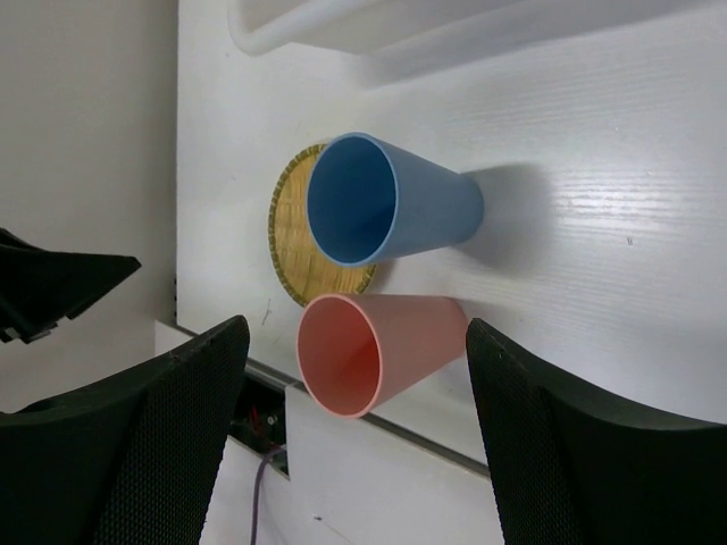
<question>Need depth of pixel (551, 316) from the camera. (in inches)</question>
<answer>13.1 inches.</answer>
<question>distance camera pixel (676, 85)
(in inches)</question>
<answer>10.7 inches.</answer>
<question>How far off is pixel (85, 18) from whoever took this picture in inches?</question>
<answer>26.5 inches.</answer>
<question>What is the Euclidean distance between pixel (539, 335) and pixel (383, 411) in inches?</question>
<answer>7.4 inches.</answer>
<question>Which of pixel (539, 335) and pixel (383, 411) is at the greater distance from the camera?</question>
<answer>Pixel (383, 411).</answer>
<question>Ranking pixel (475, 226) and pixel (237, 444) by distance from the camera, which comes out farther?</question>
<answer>Pixel (237, 444).</answer>
